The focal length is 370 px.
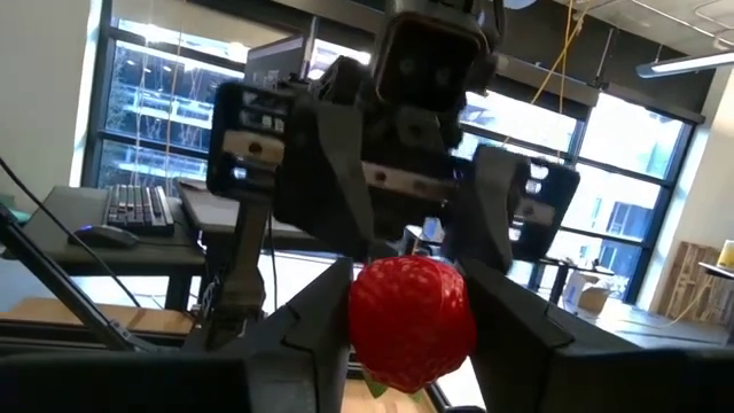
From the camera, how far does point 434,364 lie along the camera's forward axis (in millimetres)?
82

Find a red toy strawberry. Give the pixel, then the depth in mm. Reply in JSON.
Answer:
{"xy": [411, 321], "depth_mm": 81}

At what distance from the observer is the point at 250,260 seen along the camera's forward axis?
1.906 feet

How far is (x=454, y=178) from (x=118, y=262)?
2.725ft

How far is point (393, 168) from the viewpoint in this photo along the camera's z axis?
187mm

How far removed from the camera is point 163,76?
3.15 m

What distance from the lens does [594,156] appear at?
4.23 m

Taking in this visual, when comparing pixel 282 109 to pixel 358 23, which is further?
pixel 358 23

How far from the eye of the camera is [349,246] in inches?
4.71

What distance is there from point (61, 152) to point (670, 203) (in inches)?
247.40

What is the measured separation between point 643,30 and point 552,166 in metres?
4.73

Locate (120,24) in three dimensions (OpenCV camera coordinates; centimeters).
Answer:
(-206.2, -147.3, 297.9)

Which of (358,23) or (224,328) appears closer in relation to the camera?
(224,328)

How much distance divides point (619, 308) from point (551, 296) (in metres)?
2.17

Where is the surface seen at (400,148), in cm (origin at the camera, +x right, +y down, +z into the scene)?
(1.3, -2.9, 18.8)

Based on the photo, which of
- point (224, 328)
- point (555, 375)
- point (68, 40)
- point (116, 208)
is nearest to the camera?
point (555, 375)

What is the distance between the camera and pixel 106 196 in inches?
43.34

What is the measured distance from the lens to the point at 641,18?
3549 millimetres
